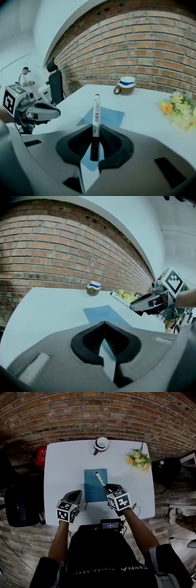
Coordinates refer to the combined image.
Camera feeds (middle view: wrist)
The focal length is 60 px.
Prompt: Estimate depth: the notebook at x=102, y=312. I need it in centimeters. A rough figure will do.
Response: 26 cm.

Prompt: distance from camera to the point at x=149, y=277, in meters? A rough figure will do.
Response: 1.38 m.

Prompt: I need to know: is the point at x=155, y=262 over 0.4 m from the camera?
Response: Yes.

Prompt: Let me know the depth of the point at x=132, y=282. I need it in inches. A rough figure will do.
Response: 39 in.

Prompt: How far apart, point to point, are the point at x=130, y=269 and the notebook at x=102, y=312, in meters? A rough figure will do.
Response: 0.86 m.

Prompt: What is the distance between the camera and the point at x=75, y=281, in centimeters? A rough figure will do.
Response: 52 cm.

